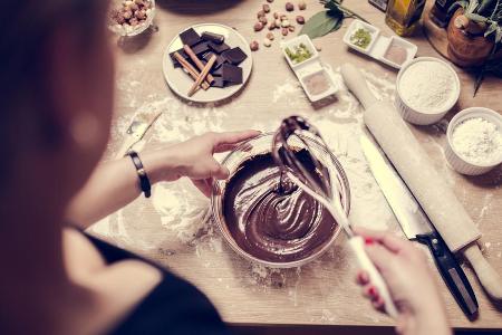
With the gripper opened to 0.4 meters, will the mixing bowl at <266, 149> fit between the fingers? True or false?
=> True.
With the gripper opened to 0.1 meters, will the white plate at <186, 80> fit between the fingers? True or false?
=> False.
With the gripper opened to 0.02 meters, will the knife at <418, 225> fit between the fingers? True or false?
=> False.
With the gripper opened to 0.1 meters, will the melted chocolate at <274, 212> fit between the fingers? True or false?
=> False.
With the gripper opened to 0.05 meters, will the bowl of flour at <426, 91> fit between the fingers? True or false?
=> False.
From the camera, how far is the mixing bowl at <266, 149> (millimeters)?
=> Approximately 1232 millimeters.
